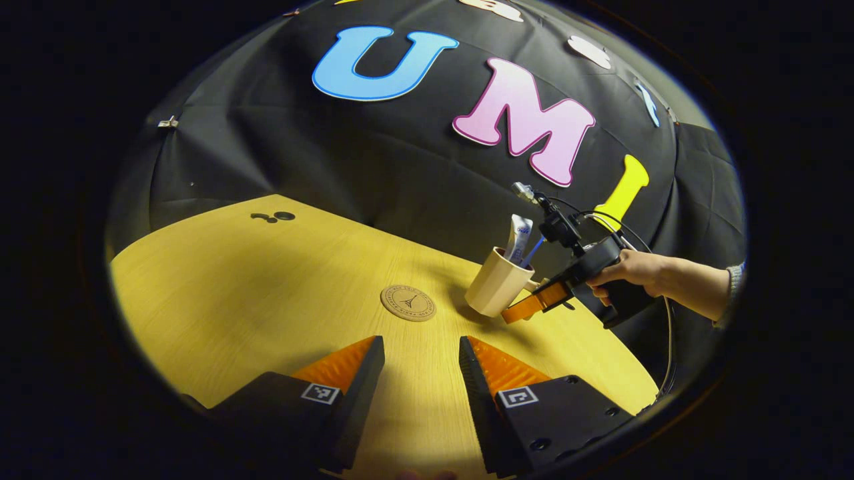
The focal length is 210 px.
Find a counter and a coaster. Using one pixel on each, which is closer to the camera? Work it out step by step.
Counter: pixel (267, 280), depth ≈ 22.7 cm
Coaster: pixel (409, 304), depth ≈ 31.5 cm
Compare the depths: 22.7 < 31.5
Closer: counter
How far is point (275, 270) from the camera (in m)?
0.252
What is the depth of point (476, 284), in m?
0.331
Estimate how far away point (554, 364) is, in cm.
26.1
